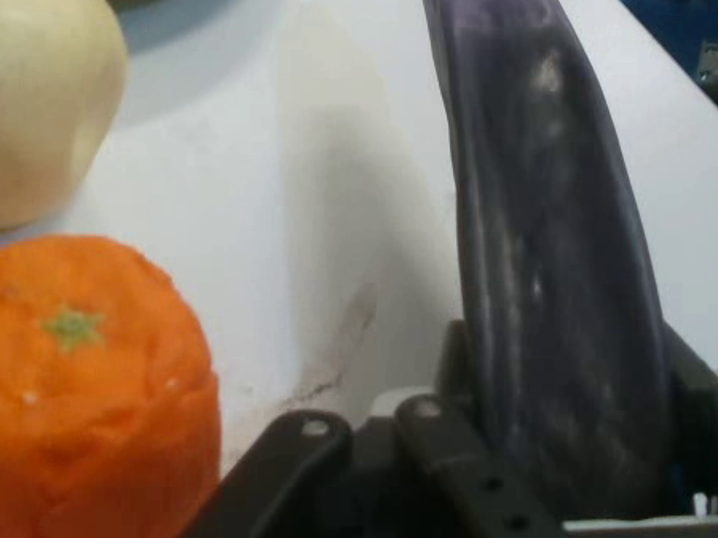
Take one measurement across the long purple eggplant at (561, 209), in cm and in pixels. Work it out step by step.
Real size: about 2.9 cm
Opposite edges: (458, 223), (633, 201)
Size in pixels = sqrt((633 - 458)^2 + (223 - 201)^2) = 176 px
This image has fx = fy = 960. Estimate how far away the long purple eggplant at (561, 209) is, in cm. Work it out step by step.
Distance = focal length * real size / size in pixels = 960 * 2.9 / 176 = 15.8 cm
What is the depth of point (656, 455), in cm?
14.8
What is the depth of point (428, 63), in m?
0.334
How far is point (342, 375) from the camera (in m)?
0.230
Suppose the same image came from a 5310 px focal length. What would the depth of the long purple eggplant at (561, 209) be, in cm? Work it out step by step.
Distance = focal length * real size / size in pixels = 5310 * 2.9 / 176 = 87.5 cm
